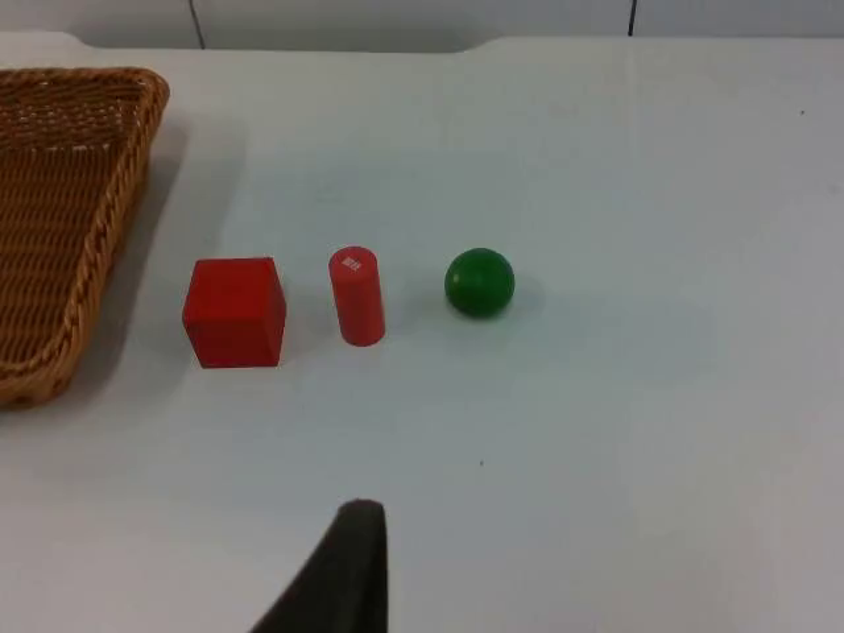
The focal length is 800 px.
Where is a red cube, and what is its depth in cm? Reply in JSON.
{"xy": [235, 310], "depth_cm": 46.9}
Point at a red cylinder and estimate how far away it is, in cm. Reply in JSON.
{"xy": [352, 267], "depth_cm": 46.9}
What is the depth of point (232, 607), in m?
0.405
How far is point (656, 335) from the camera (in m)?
0.502
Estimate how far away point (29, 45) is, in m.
0.776
